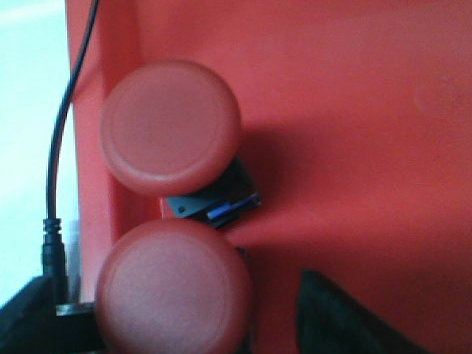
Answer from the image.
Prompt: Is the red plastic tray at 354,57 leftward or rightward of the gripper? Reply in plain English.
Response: Should be right.

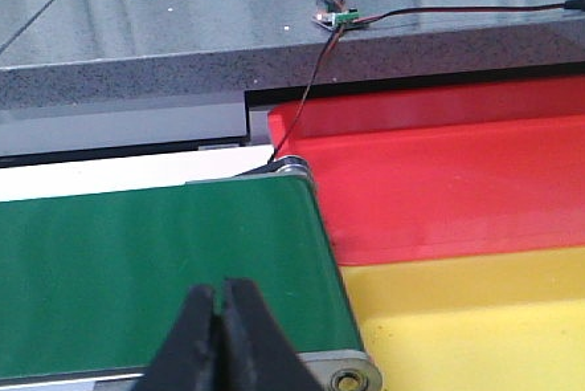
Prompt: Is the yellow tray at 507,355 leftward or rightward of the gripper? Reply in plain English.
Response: Should be right.

